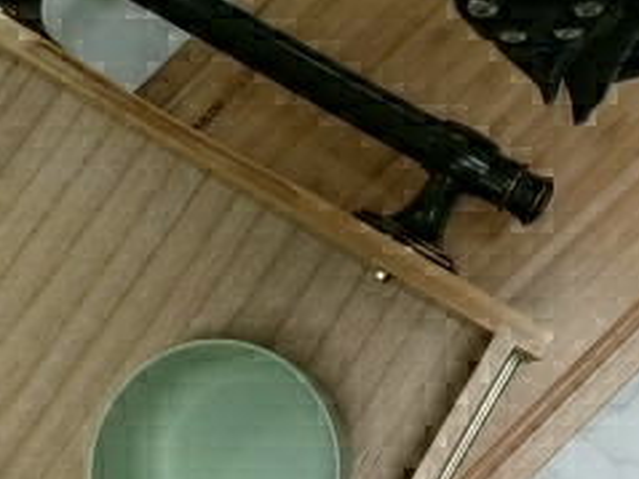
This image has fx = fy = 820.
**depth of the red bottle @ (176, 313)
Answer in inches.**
Red bottle not found

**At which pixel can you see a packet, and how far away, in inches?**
Not in frame

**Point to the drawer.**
(28, 242)

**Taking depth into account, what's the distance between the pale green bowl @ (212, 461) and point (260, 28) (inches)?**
8.2

